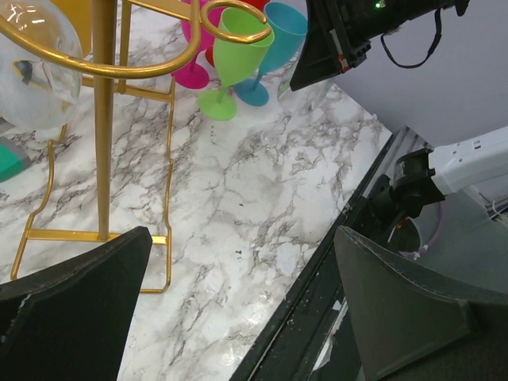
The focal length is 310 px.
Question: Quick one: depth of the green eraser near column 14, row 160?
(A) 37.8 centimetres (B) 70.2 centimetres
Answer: (A) 37.8 centimetres

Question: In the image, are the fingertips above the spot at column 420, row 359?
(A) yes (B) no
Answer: (A) yes

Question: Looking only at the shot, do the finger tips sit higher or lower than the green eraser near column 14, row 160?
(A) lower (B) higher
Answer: (A) lower

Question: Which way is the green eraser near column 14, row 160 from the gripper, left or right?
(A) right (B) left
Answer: (B) left

